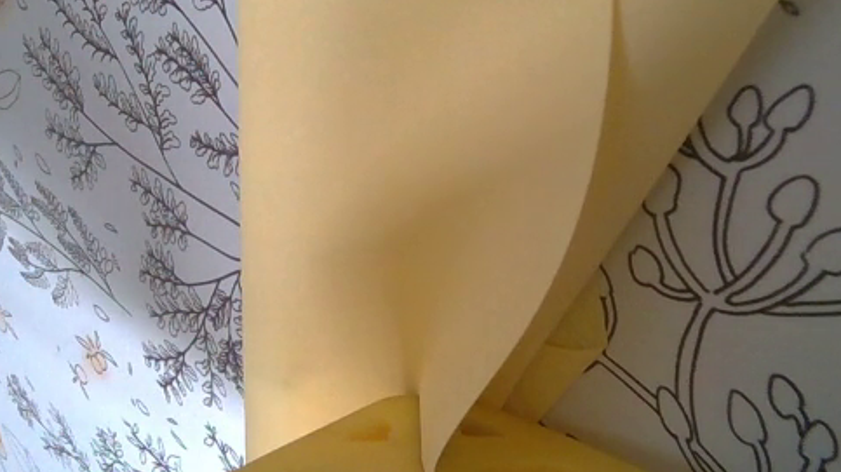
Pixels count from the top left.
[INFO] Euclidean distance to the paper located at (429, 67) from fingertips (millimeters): 51
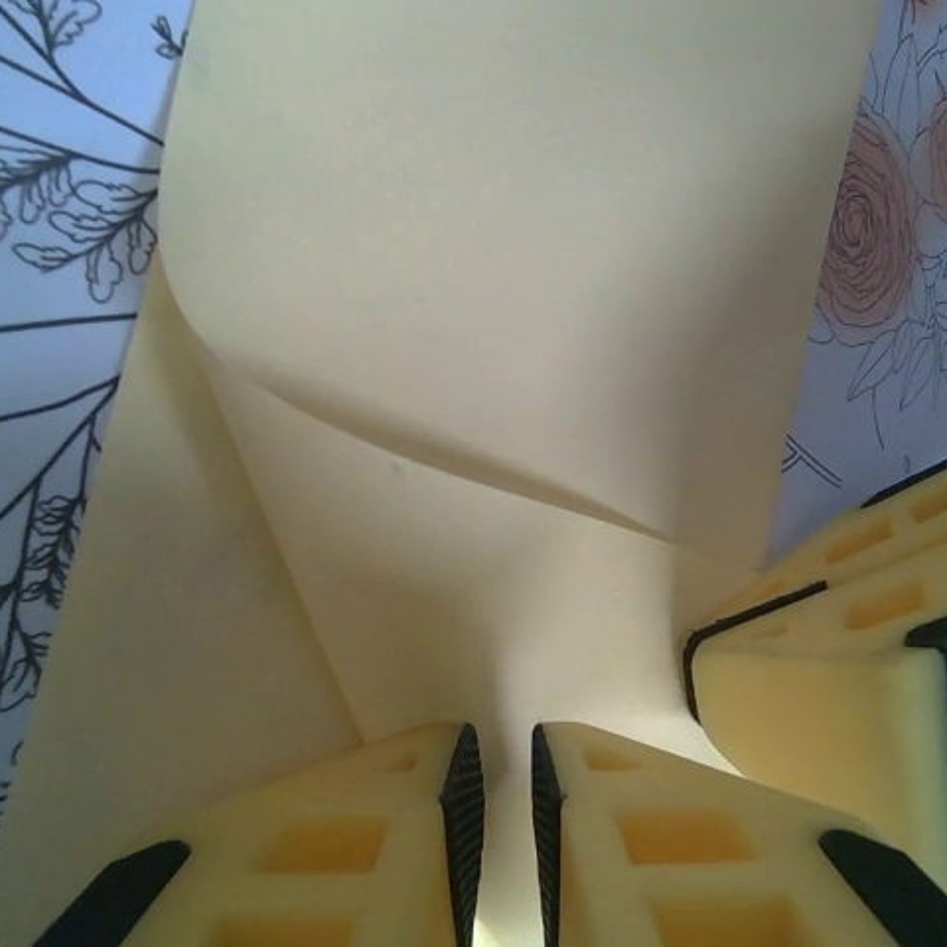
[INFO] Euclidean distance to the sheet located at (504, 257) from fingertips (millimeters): 61
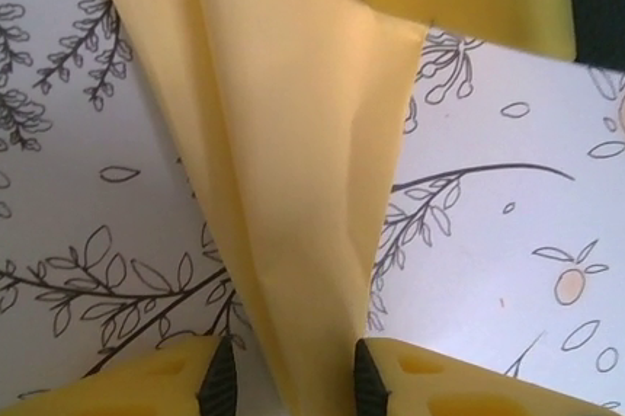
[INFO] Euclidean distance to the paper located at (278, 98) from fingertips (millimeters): 44
